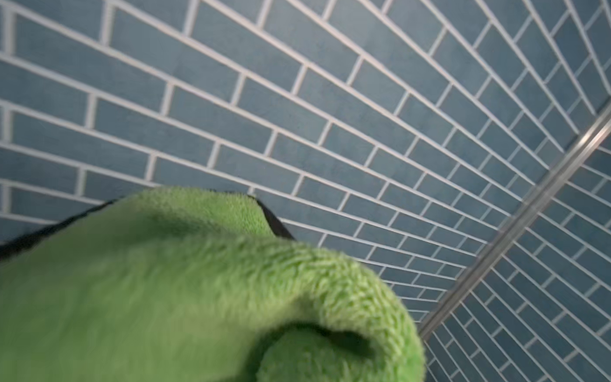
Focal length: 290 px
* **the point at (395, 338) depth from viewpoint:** 0.056 m
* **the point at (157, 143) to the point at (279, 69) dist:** 0.155 m
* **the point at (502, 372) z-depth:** 0.616 m
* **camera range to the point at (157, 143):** 0.354 m
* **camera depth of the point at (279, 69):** 0.348 m
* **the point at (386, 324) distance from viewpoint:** 0.057 m
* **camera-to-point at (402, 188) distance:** 0.511 m
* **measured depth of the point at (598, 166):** 0.598 m
